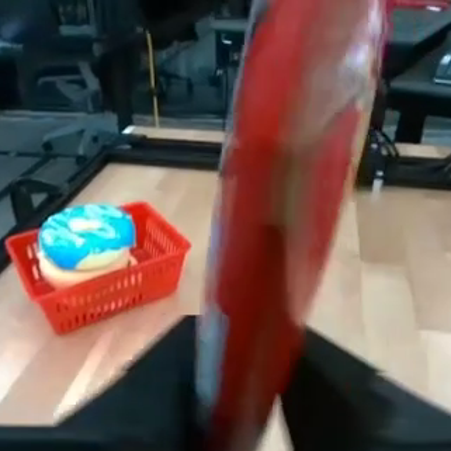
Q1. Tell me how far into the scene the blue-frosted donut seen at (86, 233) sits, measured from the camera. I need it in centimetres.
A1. 38.5 cm

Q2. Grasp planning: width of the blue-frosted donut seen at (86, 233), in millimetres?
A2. 83 mm

